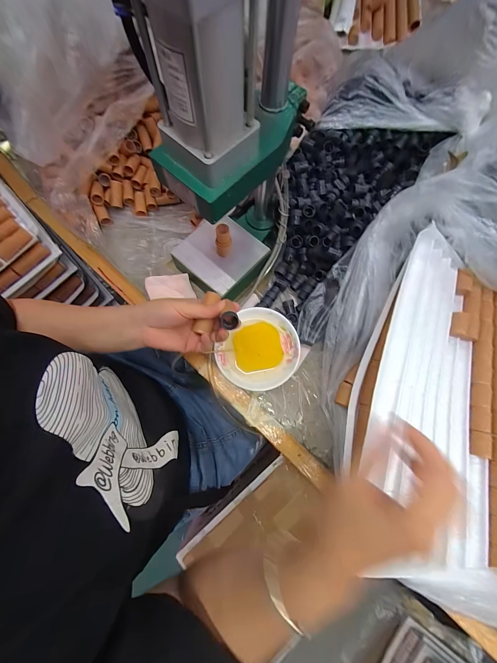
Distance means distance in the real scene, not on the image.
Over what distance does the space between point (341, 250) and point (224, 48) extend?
0.994ft

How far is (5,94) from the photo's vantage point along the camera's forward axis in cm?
41.7

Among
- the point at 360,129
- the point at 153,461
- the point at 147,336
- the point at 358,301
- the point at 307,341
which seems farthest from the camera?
the point at 360,129

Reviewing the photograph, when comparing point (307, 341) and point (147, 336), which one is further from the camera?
point (307, 341)

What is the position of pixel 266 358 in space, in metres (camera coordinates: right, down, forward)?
(0.028, 0.044, 0.420)

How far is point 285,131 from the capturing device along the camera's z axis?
0.284 meters

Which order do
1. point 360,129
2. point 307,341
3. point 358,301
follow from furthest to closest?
point 360,129
point 307,341
point 358,301

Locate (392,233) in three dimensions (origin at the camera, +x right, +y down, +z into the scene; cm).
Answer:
(21.4, -14.5, 38.8)

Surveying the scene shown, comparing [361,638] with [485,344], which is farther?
[361,638]

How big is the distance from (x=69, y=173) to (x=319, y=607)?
0.674m

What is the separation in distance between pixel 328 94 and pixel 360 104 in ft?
0.217

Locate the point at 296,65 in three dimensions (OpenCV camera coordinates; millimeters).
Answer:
(81, -446, 437)

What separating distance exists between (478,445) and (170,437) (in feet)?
1.400

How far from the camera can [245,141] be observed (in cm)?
25.3

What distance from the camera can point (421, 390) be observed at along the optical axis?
366mm

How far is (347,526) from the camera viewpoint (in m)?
0.200

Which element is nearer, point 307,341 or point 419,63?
point 307,341

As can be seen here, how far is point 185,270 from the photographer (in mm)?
452

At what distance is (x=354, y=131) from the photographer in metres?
0.473

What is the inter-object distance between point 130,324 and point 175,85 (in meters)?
0.234

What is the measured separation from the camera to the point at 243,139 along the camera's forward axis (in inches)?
9.88

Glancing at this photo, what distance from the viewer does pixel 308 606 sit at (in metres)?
0.202

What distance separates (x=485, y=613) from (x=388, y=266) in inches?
16.47
